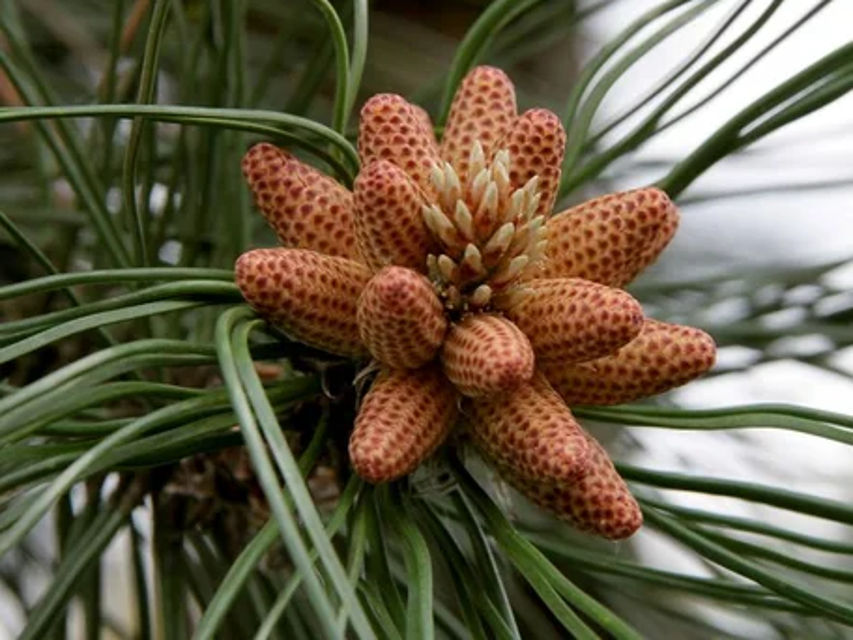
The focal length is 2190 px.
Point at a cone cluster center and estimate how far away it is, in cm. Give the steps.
Pixel: (481, 232)
Edges: (472, 311), (498, 150)
Size in the image = √((498 − 472)² + (311 − 150)²) = 163 px
True size ≈ 2.0 cm
Distance from the camera = focal length × true size / size in the image = 2190 × 2.0 / 163 = 26.9 cm
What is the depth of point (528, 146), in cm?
26.8
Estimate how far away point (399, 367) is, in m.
0.266
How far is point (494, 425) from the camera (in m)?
0.264
